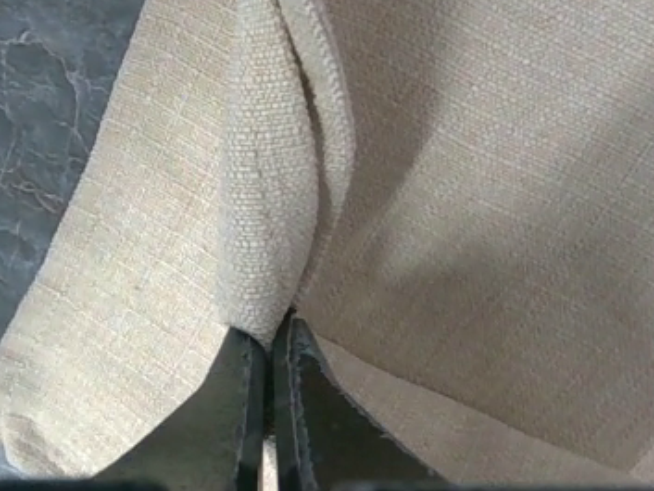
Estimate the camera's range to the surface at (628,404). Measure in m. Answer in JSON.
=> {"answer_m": 0.163}
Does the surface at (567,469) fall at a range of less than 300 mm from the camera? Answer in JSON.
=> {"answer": true}
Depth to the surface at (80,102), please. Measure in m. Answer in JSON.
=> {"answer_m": 0.184}
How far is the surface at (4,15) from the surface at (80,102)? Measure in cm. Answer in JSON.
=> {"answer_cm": 2.7}
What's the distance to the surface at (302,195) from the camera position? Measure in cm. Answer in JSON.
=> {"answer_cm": 13.4}
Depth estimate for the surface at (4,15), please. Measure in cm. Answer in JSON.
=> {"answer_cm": 18.3}
